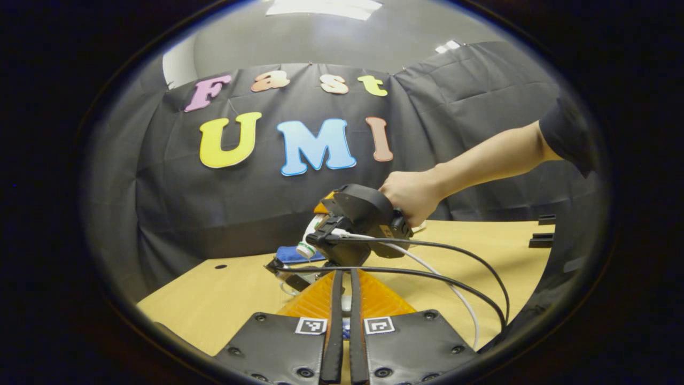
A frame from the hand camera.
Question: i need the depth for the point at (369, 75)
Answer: ~40.0 in

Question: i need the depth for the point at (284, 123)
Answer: ~30.8 in

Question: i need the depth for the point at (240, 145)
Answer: ~27.5 in

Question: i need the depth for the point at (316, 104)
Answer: ~33.5 in

